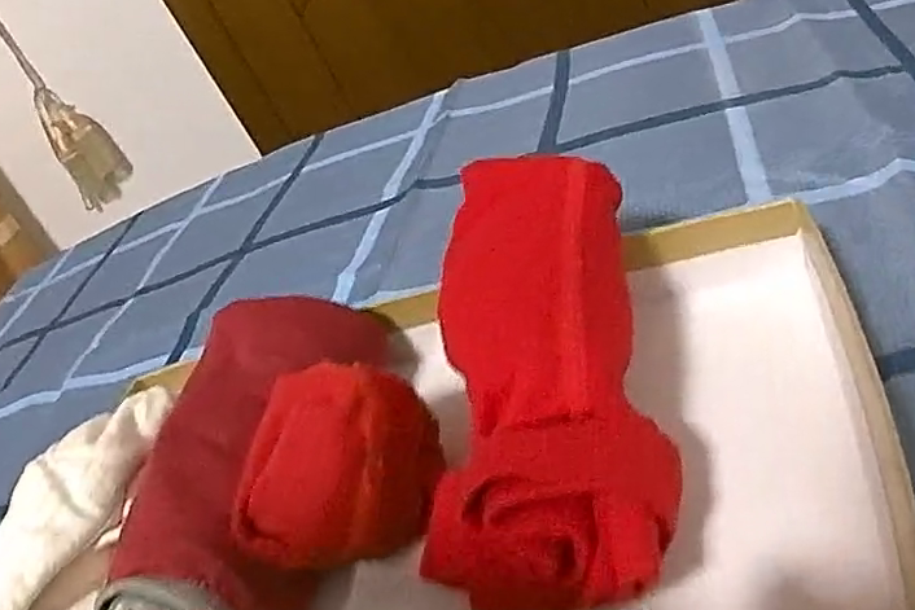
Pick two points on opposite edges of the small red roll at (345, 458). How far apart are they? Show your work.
True size ≈ 5.5 cm
Edge pixels: (315, 574), (370, 366)
Size in the image = √((370 - 315)² + (574 - 366)²) = 215 px
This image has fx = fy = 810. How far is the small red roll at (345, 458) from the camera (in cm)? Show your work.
Depth = focal length × true size / size in the image = 810 × 5.5 / 215 = 20.7 cm
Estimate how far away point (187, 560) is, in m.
0.200
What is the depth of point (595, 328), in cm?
18.9
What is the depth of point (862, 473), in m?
0.166
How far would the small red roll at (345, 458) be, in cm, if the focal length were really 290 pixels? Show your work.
Depth = focal length × true size / size in the image = 290 × 5.5 / 215 = 7.4 cm
